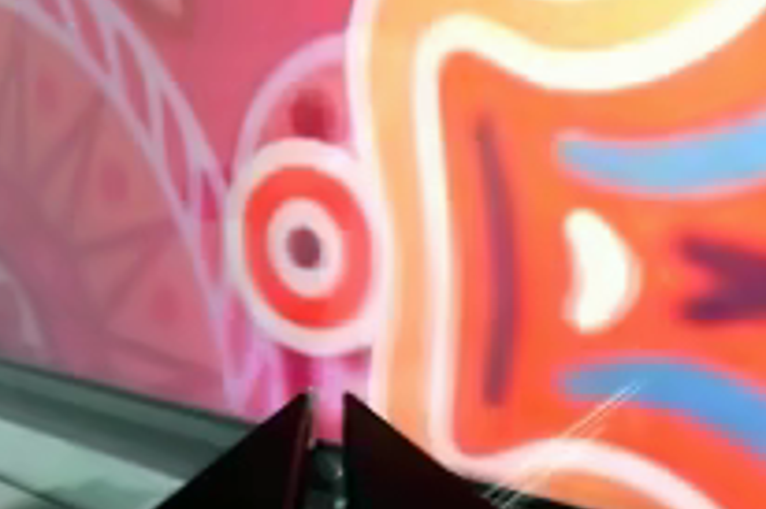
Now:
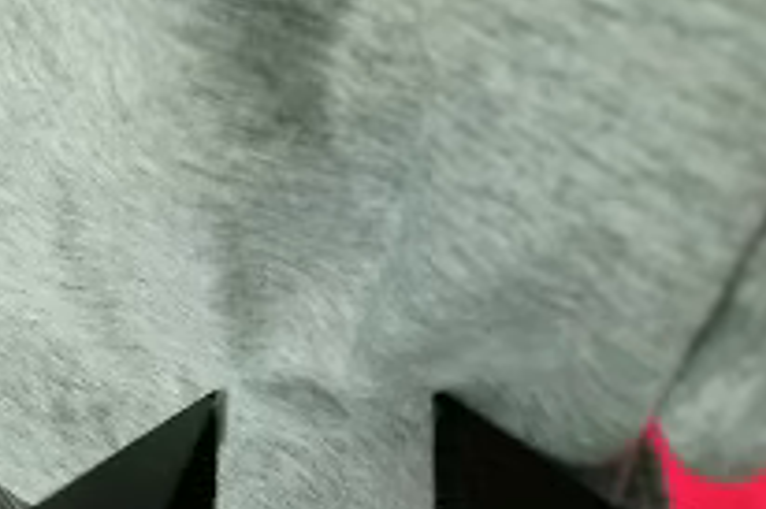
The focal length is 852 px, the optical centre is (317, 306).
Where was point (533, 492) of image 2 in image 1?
on the gripper
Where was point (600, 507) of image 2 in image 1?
on the gripper
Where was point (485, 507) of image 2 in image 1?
on the gripper
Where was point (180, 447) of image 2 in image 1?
on the gripper
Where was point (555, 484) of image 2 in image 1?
on the gripper
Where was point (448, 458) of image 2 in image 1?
on the gripper
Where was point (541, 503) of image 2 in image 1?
on the gripper
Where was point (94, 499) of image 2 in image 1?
on the gripper
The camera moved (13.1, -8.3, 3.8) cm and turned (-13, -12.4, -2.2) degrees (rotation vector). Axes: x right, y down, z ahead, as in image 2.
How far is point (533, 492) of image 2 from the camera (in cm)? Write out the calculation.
In image 1: it moves with the camera, so can't triangulate
Estimated depth ≈ 14.4 cm
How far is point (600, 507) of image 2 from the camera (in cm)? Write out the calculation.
In image 1: it moves with the camera, so can't triangulate
Estimated depth ≈ 13.8 cm
